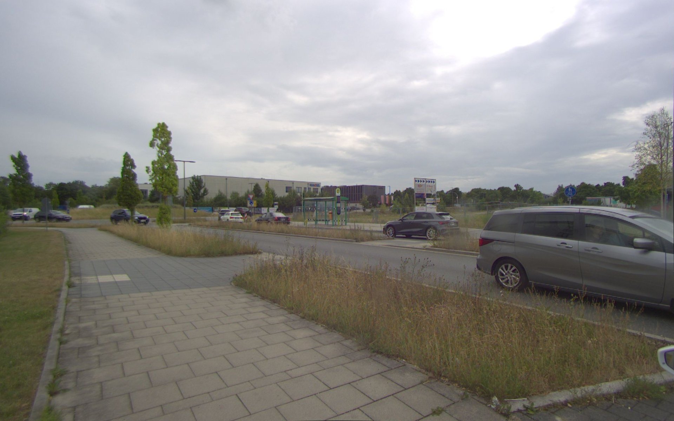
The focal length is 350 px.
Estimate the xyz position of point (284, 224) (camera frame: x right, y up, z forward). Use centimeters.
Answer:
(-363, -70, 2272)

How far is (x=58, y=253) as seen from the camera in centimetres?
1081

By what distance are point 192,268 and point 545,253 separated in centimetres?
819

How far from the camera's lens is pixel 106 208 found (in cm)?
4939

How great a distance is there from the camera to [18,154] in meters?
36.5

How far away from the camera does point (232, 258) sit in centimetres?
1103

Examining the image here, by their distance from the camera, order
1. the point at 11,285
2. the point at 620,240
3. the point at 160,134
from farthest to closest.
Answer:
the point at 160,134 > the point at 11,285 > the point at 620,240

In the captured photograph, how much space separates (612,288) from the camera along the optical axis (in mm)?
5431

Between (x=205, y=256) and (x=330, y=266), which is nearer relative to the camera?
(x=330, y=266)

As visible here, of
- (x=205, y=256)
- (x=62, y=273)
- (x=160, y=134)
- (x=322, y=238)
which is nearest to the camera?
(x=62, y=273)

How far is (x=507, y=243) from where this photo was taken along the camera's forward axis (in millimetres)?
6777

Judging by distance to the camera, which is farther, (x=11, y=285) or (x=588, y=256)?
(x=11, y=285)

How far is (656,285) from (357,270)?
523cm

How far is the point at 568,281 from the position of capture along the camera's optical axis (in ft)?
19.4

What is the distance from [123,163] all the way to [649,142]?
35.1 m

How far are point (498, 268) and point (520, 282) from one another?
67 cm

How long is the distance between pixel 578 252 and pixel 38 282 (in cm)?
978

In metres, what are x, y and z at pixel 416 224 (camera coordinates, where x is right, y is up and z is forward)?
(4.00, -0.57, 17.99)

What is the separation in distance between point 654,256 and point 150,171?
64.2 ft

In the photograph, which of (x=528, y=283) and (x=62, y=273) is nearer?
(x=528, y=283)

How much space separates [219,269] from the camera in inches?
361

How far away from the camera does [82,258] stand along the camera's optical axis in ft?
34.7

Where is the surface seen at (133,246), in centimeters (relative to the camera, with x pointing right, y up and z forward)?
(-849, -131, 1424)
